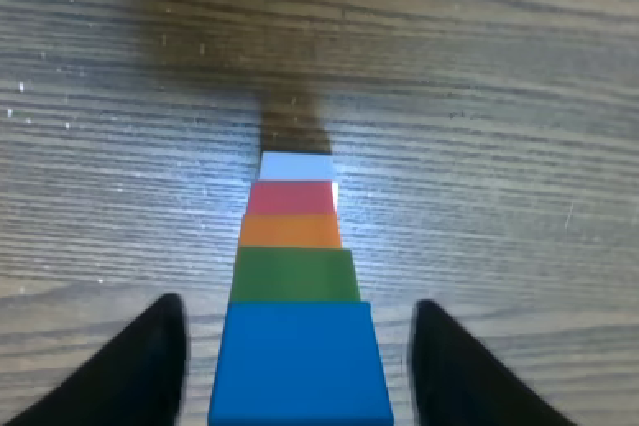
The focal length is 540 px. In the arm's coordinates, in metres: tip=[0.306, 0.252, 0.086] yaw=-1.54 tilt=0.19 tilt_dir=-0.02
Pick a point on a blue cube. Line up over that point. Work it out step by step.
Blue cube: pixel (298, 374)
Where the gripper would land: (297, 203)
Error right in the picture ≈ 0.000 m
Error up in the picture ≈ 0.008 m, ignoring height (the point only appears below the landing spot because of the viewpoint)
Picture right, in the arm's axes = (cos(yaw), sin(yaw)) = (cos(-1.54), sin(-1.54)) = (0.031, -1.000)
Picture up, in the arm's axes = (-sin(yaw), cos(yaw)) = (1.000, 0.031)
Move = error right × picture right + error up × picture up = 0.000 × (0.031, -1.000) + 0.008 × (1.000, 0.031) = (0.008, 0.000) m
Goal = tip + move = (0.306, 0.252) + (0.008, 0.000) = (0.314, 0.252) m
Length of the move = √(0.008² + 0.000²) = 0.008 m
Lined up already (within 0.02 m)? 0.008 < 0.02, so yes
